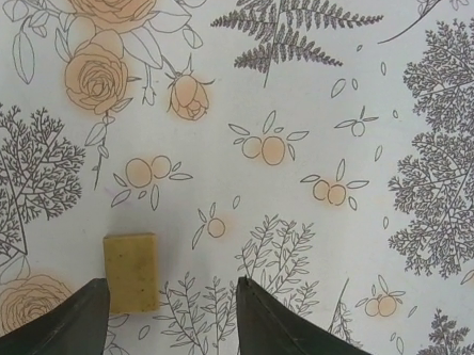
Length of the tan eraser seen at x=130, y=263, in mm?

Roughly 32 millimetres.

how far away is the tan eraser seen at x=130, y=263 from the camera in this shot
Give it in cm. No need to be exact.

Roughly 17 centimetres.

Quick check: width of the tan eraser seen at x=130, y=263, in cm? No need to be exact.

Roughly 2 centimetres.

